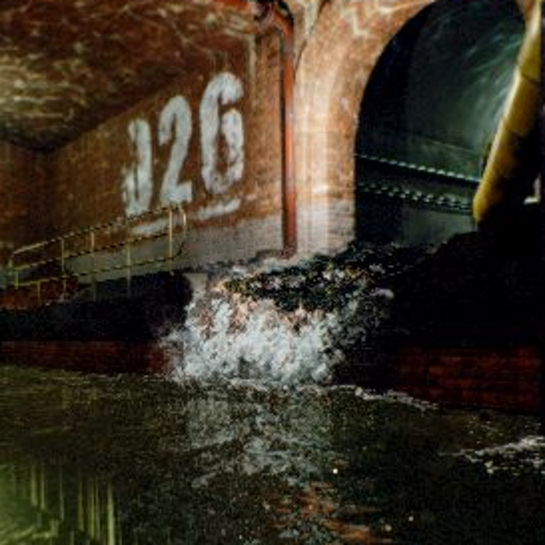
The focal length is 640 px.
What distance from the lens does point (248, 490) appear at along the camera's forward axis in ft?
25.8

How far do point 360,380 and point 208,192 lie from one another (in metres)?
6.70

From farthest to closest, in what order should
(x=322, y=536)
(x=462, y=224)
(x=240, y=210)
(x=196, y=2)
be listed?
(x=462, y=224) > (x=240, y=210) > (x=196, y=2) > (x=322, y=536)

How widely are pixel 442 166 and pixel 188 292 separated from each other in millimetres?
6935

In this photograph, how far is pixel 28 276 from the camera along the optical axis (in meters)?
17.2

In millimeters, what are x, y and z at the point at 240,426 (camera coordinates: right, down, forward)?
(-428, 1972, 7913)

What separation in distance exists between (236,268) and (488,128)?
6402 millimetres

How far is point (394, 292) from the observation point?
6.21m

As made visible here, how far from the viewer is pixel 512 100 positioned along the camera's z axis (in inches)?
207

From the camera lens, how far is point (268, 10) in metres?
10.1

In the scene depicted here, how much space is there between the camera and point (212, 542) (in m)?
8.25

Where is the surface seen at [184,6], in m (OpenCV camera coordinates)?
(-1.50, -4.23, 10.90)

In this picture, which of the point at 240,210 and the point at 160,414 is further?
the point at 240,210

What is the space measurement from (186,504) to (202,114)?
24.1 ft

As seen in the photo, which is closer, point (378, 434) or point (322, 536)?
point (378, 434)

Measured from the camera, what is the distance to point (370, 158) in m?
11.8

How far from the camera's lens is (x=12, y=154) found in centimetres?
1746

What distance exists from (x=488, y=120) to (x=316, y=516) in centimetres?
983

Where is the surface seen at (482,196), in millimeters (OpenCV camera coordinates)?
(1910, -657, 6344)

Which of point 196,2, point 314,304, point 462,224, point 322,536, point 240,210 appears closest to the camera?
point 322,536

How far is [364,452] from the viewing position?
21.2 ft

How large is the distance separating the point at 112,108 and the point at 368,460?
36.2 ft

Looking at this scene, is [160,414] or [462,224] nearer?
[160,414]
